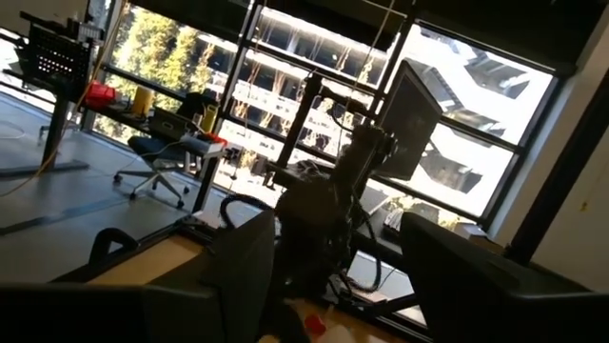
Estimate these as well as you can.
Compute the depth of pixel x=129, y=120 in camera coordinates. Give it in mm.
2123 millimetres
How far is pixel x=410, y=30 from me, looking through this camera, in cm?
315.8 centimetres
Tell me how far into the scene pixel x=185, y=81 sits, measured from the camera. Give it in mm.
3542 millimetres
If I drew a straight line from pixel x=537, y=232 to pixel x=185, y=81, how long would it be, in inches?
144.6 inches
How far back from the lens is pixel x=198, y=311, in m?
0.051 metres
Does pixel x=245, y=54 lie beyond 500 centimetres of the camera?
no
